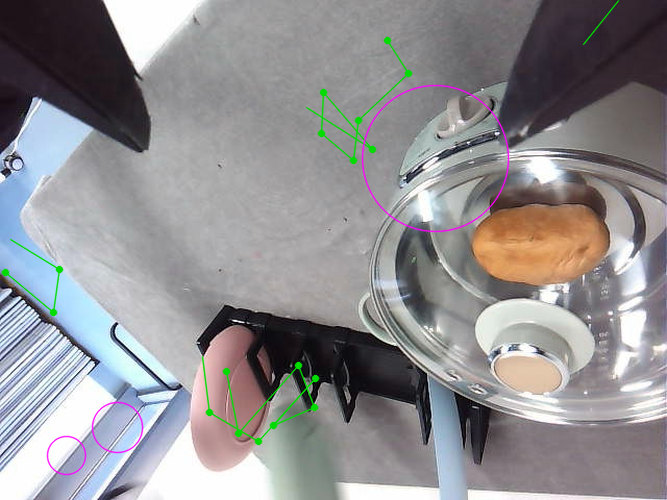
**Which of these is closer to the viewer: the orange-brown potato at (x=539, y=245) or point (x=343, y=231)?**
the orange-brown potato at (x=539, y=245)

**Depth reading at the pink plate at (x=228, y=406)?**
roughly 63.6cm

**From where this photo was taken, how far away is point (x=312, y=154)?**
roughly 50.2cm

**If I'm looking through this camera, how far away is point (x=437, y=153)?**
roughly 30.9cm

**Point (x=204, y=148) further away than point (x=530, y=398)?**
yep

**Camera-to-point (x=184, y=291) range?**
roughly 78.7cm

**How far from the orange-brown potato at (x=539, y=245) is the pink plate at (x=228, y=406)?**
roughly 45.7cm

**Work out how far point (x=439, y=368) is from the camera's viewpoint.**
roughly 40.7cm

